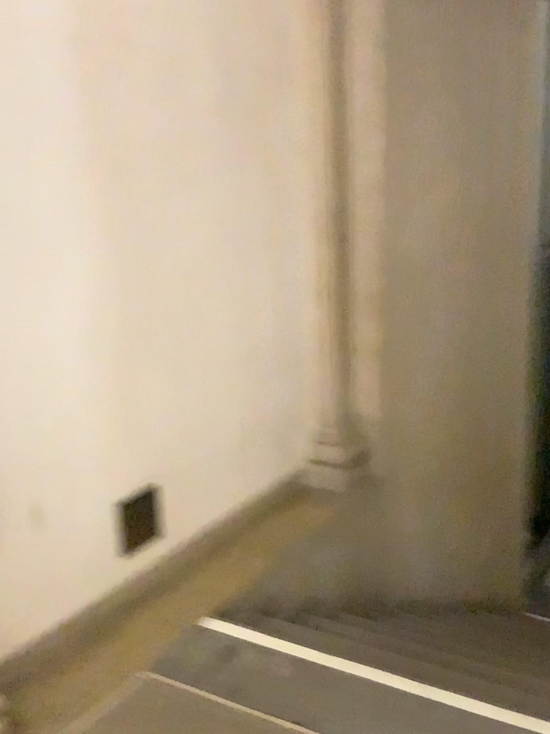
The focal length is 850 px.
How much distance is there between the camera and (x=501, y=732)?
2.22m

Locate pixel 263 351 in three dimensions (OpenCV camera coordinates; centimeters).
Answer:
(-4, -6, 350)

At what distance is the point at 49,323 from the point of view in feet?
8.29

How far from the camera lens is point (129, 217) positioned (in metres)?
2.77

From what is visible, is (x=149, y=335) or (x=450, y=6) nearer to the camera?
(x=149, y=335)

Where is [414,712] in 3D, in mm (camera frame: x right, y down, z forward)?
(384, 950, 2320)

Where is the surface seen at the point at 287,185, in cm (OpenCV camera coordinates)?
(5, -76, 353)

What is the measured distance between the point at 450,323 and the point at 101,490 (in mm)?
2269

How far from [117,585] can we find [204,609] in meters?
0.31

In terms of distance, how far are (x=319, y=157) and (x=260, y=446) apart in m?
1.26

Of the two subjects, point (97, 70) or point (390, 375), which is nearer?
point (97, 70)

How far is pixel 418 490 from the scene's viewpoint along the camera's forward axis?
4.23 m

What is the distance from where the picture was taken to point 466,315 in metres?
4.47

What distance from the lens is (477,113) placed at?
4.33 metres

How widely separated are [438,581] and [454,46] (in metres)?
2.70

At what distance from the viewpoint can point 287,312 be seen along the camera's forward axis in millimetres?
3632

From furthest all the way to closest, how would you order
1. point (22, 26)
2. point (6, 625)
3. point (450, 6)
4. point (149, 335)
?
point (450, 6) → point (149, 335) → point (6, 625) → point (22, 26)

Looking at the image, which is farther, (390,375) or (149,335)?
(390,375)

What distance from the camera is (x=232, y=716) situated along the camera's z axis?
92.4 inches

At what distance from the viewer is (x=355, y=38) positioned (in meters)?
3.55

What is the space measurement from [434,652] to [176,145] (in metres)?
2.13

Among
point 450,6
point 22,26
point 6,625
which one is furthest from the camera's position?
point 450,6

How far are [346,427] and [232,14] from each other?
1.82 metres
